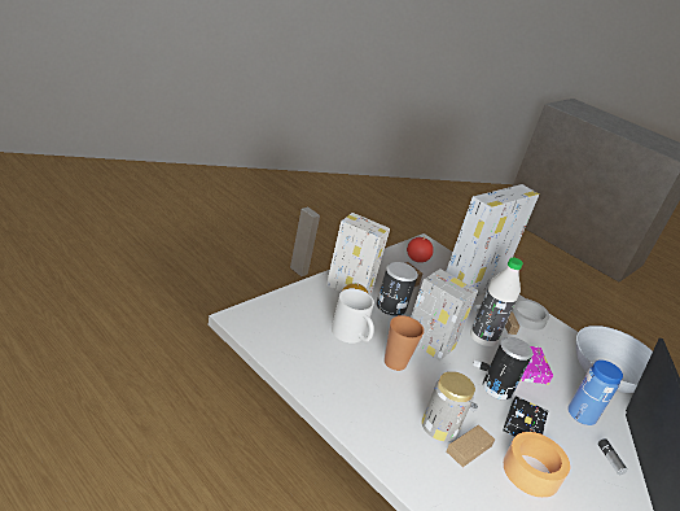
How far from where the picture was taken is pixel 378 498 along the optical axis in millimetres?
2157

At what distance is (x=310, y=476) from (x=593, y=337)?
1.15 meters

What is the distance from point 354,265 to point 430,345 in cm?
25.5

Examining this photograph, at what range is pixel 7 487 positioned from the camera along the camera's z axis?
75.31 inches

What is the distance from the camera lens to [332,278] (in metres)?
1.49

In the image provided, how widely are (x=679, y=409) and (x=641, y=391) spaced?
0.17m

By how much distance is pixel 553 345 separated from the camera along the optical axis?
1488 mm

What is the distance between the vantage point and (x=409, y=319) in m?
1.30

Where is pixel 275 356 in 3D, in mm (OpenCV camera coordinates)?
(-132, 206, 1263)

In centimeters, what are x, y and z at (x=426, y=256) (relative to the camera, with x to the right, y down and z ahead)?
(23.1, 0.2, 164.8)

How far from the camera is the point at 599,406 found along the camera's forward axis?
1242 millimetres

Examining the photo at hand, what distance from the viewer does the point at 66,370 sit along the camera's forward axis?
92.61 inches

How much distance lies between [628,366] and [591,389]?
0.922 feet

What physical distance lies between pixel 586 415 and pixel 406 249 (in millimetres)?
659

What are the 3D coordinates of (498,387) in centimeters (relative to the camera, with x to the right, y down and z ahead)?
(32.4, 27.0, 127.1)

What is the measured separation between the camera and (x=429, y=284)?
1.31m

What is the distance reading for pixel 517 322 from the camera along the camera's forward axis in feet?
4.89
